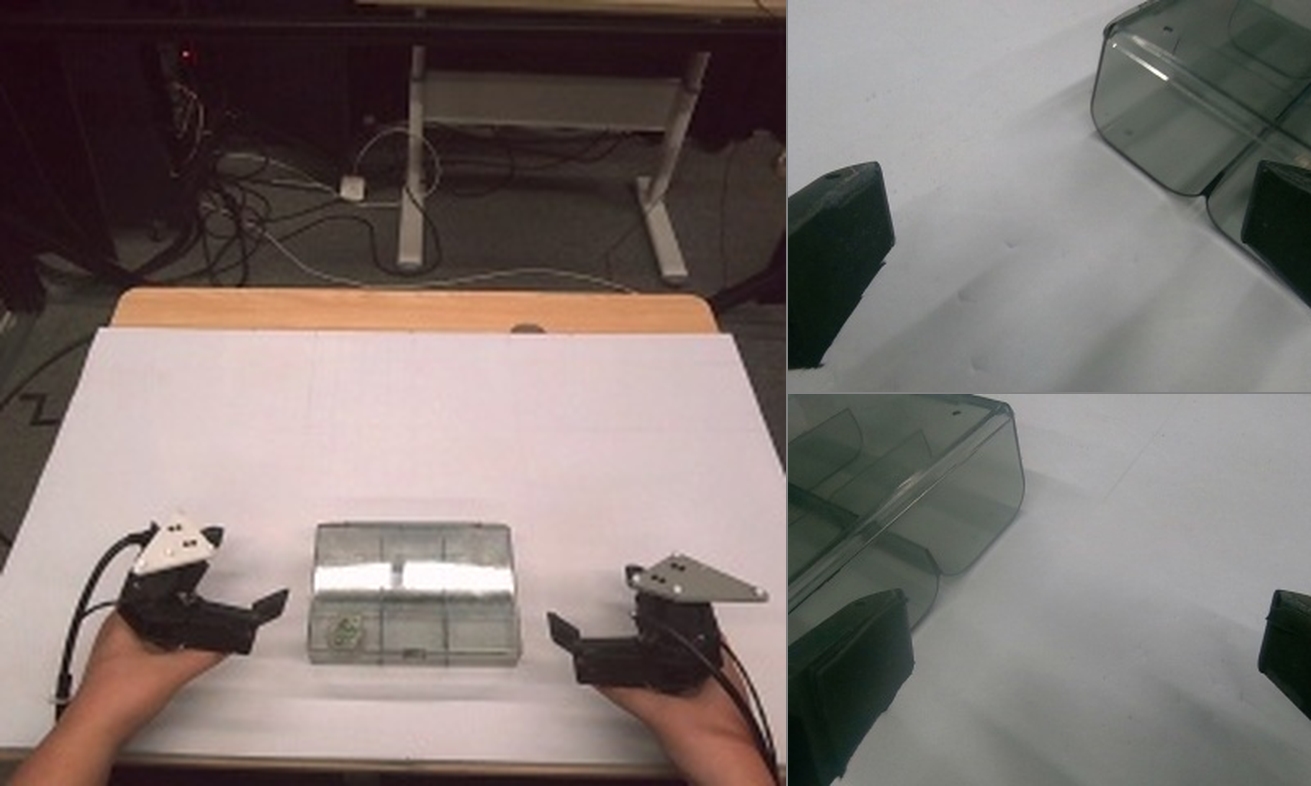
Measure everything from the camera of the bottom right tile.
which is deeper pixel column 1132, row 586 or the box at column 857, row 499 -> The box at column 857, row 499
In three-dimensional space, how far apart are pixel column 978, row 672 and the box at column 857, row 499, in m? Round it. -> 0.13 m
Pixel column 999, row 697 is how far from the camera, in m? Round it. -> 0.12 m
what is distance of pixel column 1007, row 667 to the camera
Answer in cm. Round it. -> 13 cm
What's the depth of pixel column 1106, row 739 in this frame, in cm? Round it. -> 11 cm
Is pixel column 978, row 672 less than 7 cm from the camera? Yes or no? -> No
